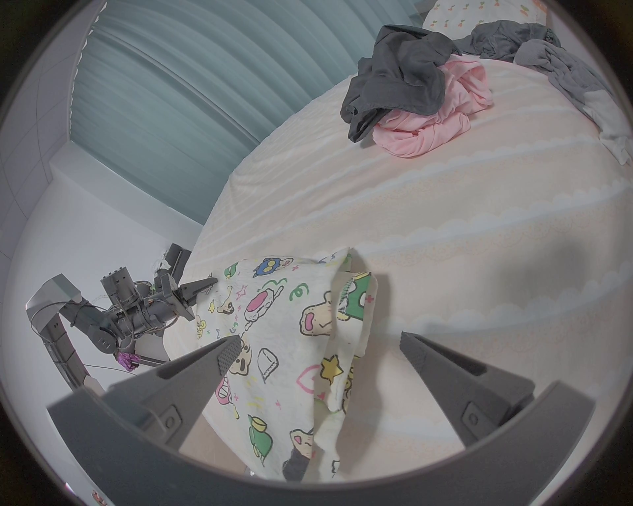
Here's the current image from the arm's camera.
Say the depth of point (417,366). In m, please. Just the number.
=> 0.071
Work out how far point (406,183) is from the camera's viewpoint. In m, please. Just the number.
=> 0.175
Let me check the distance from point (381,375) to point (296,254). In m, please. Just the number.
=> 0.182
Point (381,375) is how far from the camera in m? Just the number.
=> 0.113
Distance, point (435,127) to point (316,335) in m? Just the number.
=> 0.259
Guess how far point (336,113) is from the lens. In m, please. Just the number.
=> 0.432
Camera distance of point (296,254) in m? Just the number.
=> 0.245
